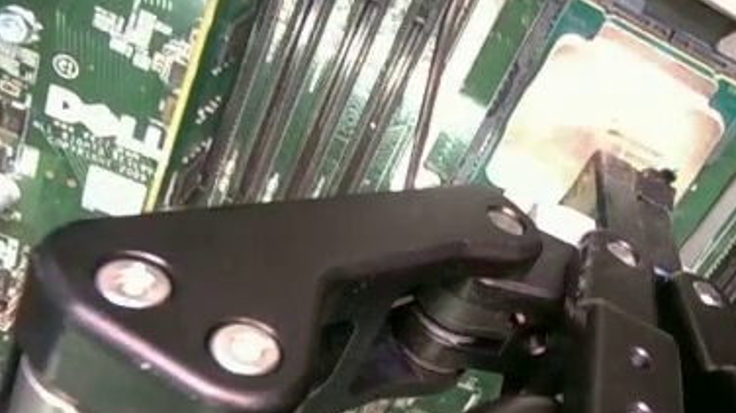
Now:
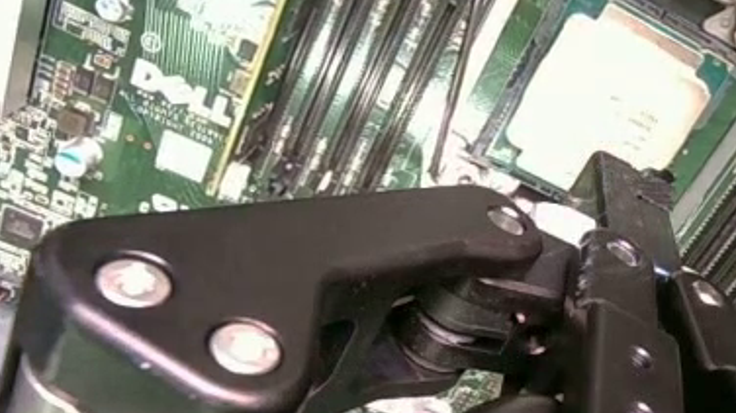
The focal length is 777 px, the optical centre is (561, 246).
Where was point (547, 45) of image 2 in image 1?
[533, 70]
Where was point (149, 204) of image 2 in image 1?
hidden
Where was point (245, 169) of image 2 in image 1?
hidden
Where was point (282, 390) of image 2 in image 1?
on the gripper
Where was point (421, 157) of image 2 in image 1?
hidden
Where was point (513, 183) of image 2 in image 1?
hidden
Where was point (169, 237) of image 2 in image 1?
on the gripper
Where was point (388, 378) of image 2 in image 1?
on the gripper
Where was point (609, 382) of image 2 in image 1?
on the gripper
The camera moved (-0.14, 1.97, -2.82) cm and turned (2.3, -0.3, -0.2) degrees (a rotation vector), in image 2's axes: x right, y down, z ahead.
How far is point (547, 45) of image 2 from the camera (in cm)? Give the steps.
Same point in image 1: (533, 70)
Lens distortion: small
Without the rotation = (533, 70) rotated by (-2.3, 0.3, 0.2) degrees = (538, 102)
Shift in y = 102 - 45 = 57 px
Pixels from centre = 102 - 246 = -144 px
Depth = (focal length * move down - pixels from centre * move ahead) / shift = (777 * 1.97 - (-144) * (-2.82)) / 57 = (1530.69 - 406.08) / 57 = 1124.61 / 57 = 19.7 cm
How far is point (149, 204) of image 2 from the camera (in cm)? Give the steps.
Same point in image 1: hidden, so can't triangulate
Depth by eye ≈ 22.0 cm
